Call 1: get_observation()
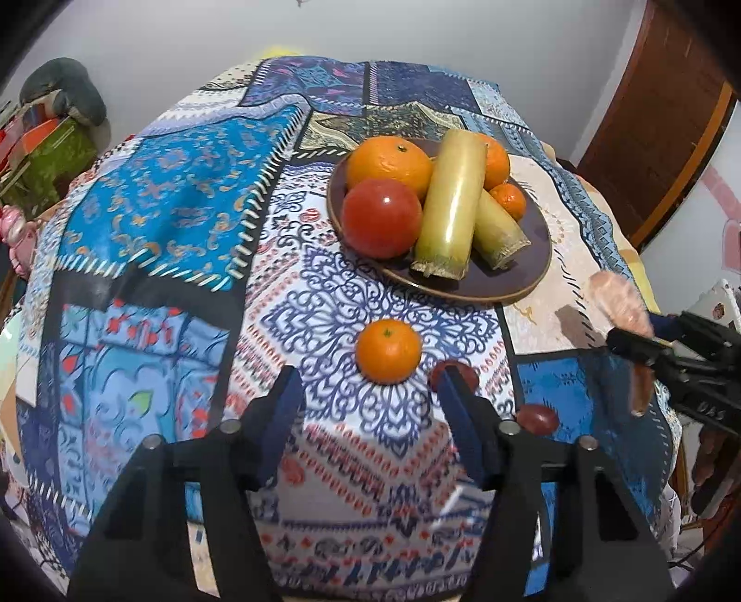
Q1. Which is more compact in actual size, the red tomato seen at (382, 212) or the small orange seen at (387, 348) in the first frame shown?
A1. the small orange

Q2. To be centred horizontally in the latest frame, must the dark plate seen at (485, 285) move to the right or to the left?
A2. left

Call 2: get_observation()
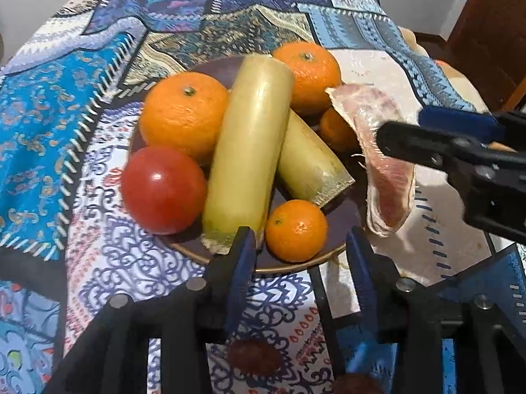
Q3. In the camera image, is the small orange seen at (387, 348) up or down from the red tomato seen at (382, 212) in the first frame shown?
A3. down

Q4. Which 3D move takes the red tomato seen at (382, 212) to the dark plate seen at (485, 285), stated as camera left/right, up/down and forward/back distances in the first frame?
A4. right by 72mm, down by 37mm and forward by 36mm

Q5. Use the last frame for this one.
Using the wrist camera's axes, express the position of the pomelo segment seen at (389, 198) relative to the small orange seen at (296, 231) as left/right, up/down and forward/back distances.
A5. right by 56mm, up by 13mm and forward by 23mm

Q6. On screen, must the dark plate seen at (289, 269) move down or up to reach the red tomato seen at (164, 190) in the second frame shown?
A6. up

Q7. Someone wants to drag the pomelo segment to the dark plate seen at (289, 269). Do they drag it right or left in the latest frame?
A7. left

